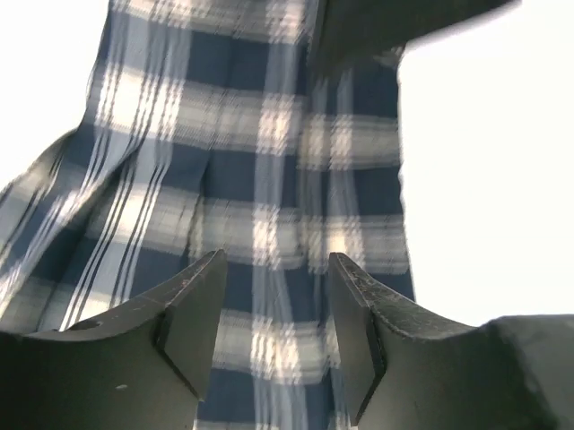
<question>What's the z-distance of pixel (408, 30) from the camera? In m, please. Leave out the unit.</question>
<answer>0.124</answer>
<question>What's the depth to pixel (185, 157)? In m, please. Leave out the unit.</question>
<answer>0.289</answer>
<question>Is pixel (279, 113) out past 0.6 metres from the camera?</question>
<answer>no</answer>
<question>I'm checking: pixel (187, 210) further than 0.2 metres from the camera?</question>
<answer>yes</answer>
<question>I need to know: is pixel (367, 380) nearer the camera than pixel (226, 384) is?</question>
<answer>yes</answer>
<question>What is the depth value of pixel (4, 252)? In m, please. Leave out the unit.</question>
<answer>0.291</answer>
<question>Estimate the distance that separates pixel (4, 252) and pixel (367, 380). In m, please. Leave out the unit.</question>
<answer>0.335</answer>
